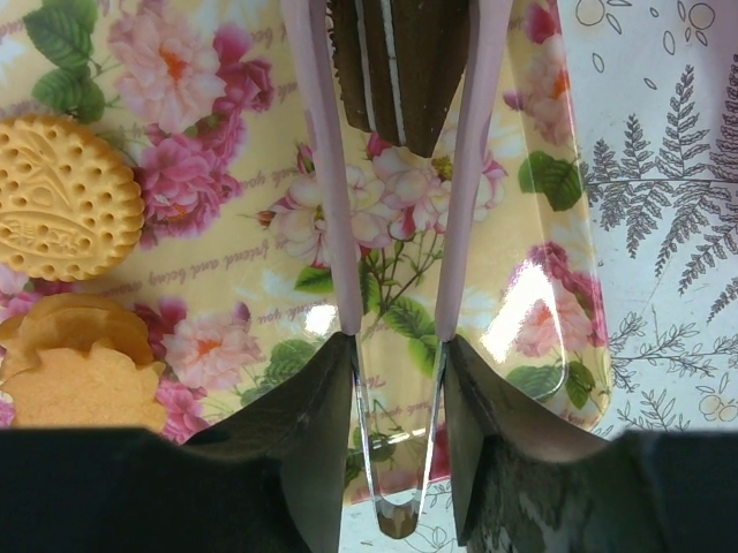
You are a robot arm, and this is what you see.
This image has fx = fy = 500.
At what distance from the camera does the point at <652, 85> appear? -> 148 millimetres
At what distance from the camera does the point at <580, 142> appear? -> 154 millimetres
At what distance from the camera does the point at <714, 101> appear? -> 149 millimetres
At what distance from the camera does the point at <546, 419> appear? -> 80 millimetres
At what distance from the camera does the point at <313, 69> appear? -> 116 millimetres
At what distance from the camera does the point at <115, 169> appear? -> 143 millimetres
